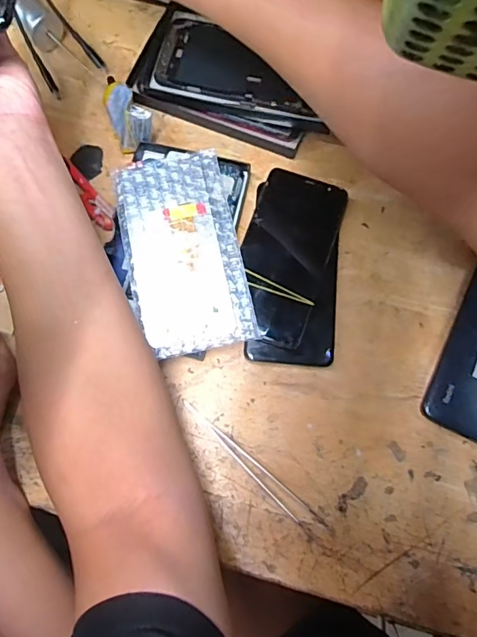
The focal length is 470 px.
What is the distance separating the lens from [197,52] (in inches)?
17.04

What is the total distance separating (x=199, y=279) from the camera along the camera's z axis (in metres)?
0.37

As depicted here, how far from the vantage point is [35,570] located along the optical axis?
13.22 inches

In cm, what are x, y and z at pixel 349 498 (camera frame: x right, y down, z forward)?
(8.4, 13.7, 35.4)

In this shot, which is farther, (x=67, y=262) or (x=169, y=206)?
(x=169, y=206)

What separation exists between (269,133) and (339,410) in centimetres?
25.4

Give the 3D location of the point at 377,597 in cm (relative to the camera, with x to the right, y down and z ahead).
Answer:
(10.0, 20.1, 33.4)

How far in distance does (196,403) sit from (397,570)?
19.2 cm

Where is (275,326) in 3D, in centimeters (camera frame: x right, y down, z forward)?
(3.0, 0.6, 37.4)

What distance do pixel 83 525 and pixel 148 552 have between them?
45 millimetres

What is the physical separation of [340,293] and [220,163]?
153 mm

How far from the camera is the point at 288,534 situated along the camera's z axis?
1.135ft

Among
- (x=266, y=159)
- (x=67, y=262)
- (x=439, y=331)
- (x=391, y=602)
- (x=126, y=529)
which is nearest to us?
(x=126, y=529)

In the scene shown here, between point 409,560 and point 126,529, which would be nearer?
point 126,529

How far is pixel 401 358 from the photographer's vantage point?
38.4 centimetres

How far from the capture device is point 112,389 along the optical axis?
0.960 feet

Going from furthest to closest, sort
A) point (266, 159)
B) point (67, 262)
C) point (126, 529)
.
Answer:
point (266, 159) > point (67, 262) > point (126, 529)

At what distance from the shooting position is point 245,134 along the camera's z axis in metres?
0.43

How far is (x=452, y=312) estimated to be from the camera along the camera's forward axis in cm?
39.2

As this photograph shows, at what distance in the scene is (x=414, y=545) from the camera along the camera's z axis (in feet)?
1.13

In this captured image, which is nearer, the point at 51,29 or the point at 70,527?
the point at 70,527

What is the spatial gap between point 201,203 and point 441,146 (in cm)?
19.4

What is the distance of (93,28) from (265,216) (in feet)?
0.88
